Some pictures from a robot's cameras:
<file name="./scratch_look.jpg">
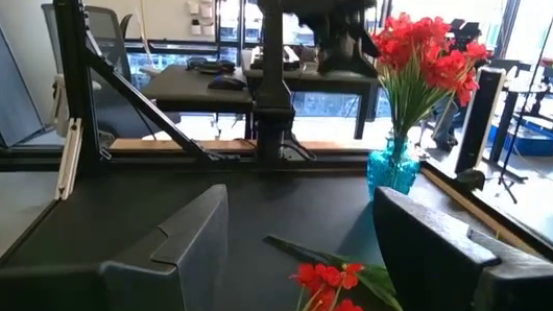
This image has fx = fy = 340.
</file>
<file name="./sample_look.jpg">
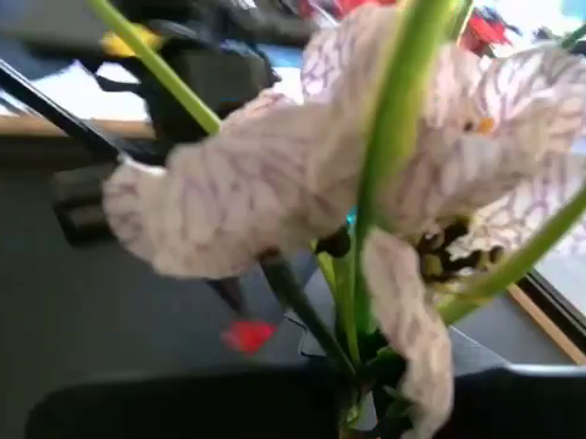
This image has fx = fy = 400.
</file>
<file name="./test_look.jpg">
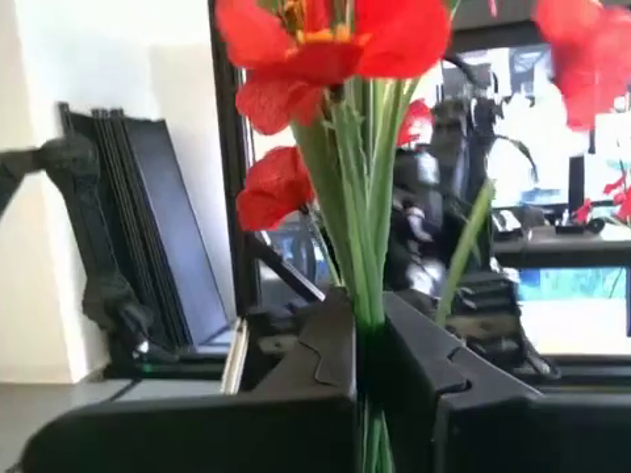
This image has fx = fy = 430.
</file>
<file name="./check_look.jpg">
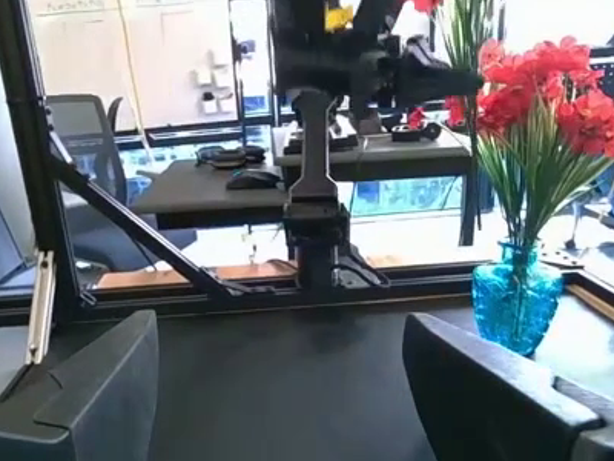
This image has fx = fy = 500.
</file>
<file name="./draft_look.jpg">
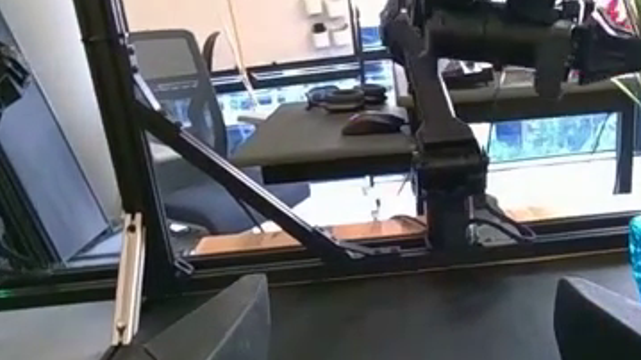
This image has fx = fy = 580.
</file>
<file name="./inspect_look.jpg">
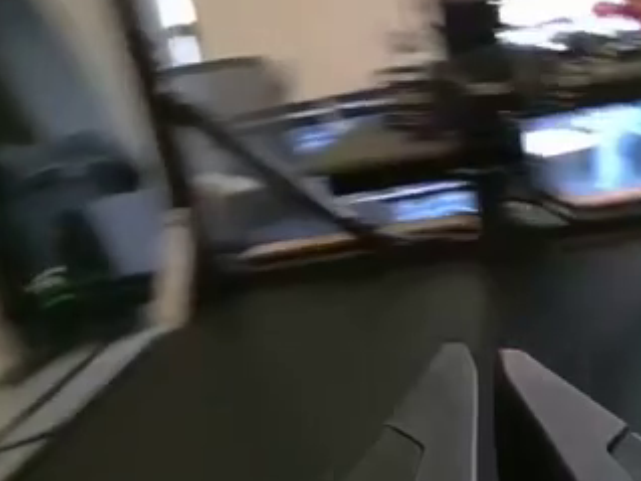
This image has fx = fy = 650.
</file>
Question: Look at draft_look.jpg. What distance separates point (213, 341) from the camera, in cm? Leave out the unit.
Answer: 7.6

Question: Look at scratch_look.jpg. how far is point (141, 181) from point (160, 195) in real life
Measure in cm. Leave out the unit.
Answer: 7.4

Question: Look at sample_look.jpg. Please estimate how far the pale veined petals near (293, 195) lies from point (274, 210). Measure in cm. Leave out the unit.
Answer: 0.5

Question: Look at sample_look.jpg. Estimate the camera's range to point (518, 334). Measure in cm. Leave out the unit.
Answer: 44.7

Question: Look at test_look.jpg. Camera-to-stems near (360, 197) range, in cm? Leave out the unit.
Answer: 9.7

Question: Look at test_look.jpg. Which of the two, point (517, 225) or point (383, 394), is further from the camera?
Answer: point (517, 225)

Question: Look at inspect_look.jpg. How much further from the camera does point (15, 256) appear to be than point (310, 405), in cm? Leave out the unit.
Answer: 40.1

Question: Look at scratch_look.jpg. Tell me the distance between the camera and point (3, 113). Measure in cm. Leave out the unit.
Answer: 280.4

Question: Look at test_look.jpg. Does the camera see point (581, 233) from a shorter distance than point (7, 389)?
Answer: Yes

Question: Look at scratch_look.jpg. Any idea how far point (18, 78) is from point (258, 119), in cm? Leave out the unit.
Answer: 329.9

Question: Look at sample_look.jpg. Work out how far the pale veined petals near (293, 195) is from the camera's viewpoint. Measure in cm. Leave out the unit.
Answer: 7.7

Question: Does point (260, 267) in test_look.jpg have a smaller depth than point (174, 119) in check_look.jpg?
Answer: Yes

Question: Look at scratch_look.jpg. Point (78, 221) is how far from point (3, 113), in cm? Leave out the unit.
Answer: 304.3

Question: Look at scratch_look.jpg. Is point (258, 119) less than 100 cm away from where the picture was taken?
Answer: Yes

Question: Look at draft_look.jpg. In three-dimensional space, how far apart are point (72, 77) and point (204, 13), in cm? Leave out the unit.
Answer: 84.9

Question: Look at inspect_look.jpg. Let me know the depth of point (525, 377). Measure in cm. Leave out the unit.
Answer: 8.7

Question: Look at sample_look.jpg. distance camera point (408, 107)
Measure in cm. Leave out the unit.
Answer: 6.8

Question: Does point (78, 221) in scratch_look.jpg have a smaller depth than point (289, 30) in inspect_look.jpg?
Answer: Yes

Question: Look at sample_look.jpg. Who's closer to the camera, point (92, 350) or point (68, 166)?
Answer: point (92, 350)

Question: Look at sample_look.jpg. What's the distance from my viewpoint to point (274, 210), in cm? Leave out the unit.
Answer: 7.9

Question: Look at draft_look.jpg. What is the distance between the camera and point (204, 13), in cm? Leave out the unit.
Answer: 337.3

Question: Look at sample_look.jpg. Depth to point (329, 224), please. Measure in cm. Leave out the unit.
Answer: 7.9

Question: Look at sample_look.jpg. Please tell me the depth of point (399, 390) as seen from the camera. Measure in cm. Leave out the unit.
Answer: 6.7

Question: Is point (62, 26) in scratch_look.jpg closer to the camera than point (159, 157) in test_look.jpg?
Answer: Yes

